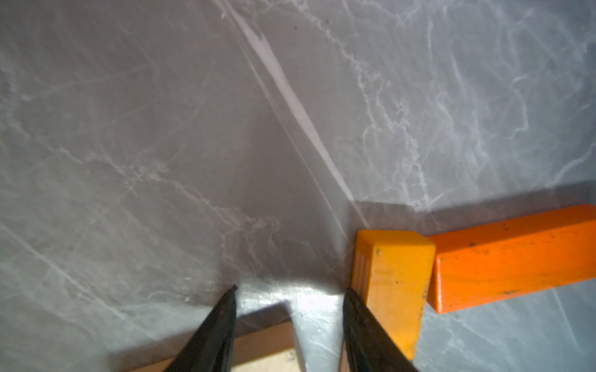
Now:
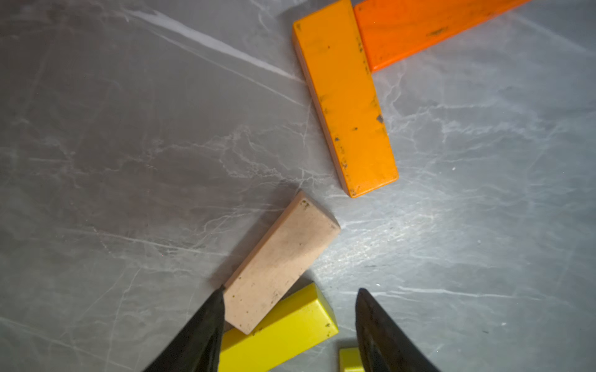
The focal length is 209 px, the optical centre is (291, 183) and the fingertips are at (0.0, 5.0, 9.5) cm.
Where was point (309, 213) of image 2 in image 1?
[287, 368]
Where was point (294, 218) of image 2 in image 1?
[269, 363]
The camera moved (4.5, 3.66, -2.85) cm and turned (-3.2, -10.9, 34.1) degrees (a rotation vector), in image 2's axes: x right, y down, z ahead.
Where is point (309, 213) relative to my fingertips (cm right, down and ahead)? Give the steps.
Same point in image 1: (287, 368)
Lens distortion: small
With the camera's turn undone = (287, 368) rotated by (3.2, 10.9, -34.1) degrees = (428, 318)
Parallax in x = 428 - 309 = 119 px
Pixels from centre = 428 - 291 = 137 px
Depth = (focal length * move right - pixels from centre * move ahead) / parallax = (209 * 4.5 - 137 * (-2.85)) / 119 = (940.5 - (-390.45)) / 119 = 1330.95 / 119 = 11.2 cm
Right of the camera = (x - centre x) * depth / focal length = (309 - 291) * 11.2 / 209 = 1.0 cm
Down from the camera = (y - centre y) * depth / focal length = (213 - 183) * 11.2 / 209 = 1.6 cm
From the fingertips = (right, down, depth) - fingertips = (1.0, 1.6, 11.2) - (0.0, 5.0, 9.5) = (1.0, -3.4, 1.7) cm
Between the fingers? no
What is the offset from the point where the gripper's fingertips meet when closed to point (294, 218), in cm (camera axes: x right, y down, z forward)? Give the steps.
Same point in image 1: (269, 363)
Lens distortion: small
With the camera's turn undone = (269, 363) rotated by (3.2, 10.9, -34.1) degrees = (408, 322)
Parallax in x = 408 - 294 = 114 px
Pixels from centre = 408 - 291 = 117 px
Depth = (focal length * move right - pixels from centre * move ahead) / parallax = (209 * 4.5 - 117 * (-2.85)) / 114 = (940.5 - (-333.45)) / 114 = 1273.95 / 114 = 11.2 cm
Right of the camera ~ 0.2 cm
Down from the camera ~ 1.7 cm
From the fingertips = (right, down, depth) - fingertips = (0.2, 1.7, 11.2) - (0.0, 5.0, 9.5) = (0.2, -3.3, 1.7) cm
Between the fingers? no
